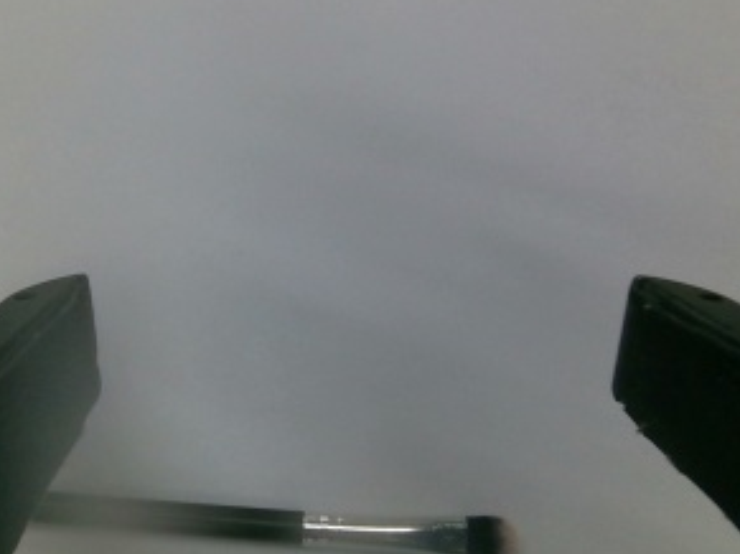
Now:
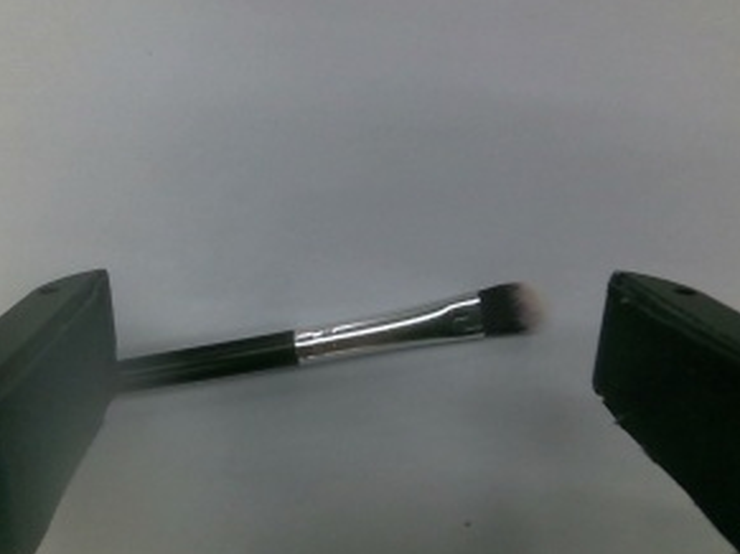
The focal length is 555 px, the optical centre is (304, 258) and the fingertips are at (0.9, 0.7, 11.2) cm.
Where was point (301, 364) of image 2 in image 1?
[304, 545]
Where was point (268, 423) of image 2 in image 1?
out of view
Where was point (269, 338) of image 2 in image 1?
[277, 513]
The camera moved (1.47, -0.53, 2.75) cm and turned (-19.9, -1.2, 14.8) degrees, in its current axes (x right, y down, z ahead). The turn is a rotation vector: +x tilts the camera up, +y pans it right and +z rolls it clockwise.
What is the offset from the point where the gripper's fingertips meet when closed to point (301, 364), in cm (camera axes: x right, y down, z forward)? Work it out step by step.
Same point in image 1: (304, 545)
Lens distortion: small
Corrected for the turn = (304, 545) rotated by (19.9, 1.2, -14.8) degrees = (358, 323)
Disparity in x = 358 − 301 = 57 px
Pixels from centre = 358 − 304 = 54 px
Depth = (focal length × move right − pixels from centre × move ahead) ÷ disparity = (555 × 1.47 − 54 × 2.75) ÷ 57 = (815.85 − 148.5) ÷ 57 = 667.35 ÷ 57 = 11.7 cm
Right of the camera = (x − centre x) × depth ÷ focal length = (301 − 304) × 11.7 ÷ 555 = -0.1 cm
Down from the camera = (y − centre y) × depth ÷ focal length = (364 − 258) × 11.7 ÷ 555 = 2.2 cm
From the fingertips = (right, down, depth) − fingertips = (-0.1, 2.2, 11.7) − (0.9, 0.7, 11.2) = (-1.0, 1.5, 0.5) cm
Between the fingers? maybe
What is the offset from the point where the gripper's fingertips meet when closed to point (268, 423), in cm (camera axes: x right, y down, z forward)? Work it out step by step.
Same point in image 1: out of view, so can't triangulate
Estimated depth ≈ 12.2 cm
Right of the camera = (x − centre x) × depth ÷ focal length = (268 − 304) × 12.2 ÷ 555 = -0.8 cm
Down from the camera = (y − centre y) × depth ÷ focal length = (423 − 258) × 12.2 ÷ 555 = 3.6 cm
From the fingertips = (right, down, depth) − fingertips = (-0.8, 3.6, 12.2) − (0.9, 0.7, 11.2) = (-1.7, 2.9, 1.0) cm
Between the fingers? no
